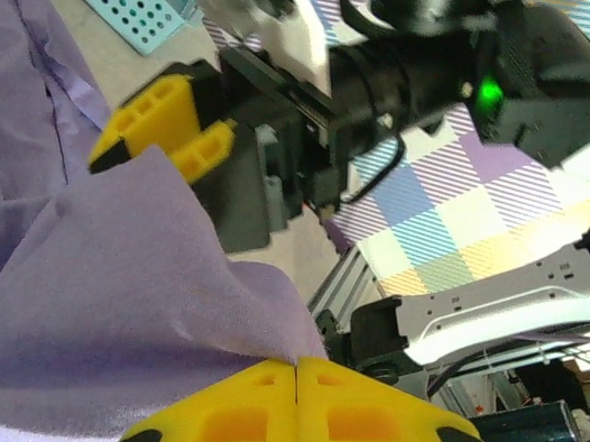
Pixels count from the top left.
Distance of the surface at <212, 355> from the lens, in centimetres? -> 10.6 cm.
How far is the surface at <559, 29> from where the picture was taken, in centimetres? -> 21.0 cm.
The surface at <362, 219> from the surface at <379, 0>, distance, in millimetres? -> 623 mm.
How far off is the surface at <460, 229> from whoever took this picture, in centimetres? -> 75.5 cm.
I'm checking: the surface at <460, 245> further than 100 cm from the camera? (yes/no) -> No.
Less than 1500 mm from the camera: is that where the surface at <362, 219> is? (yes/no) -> Yes.
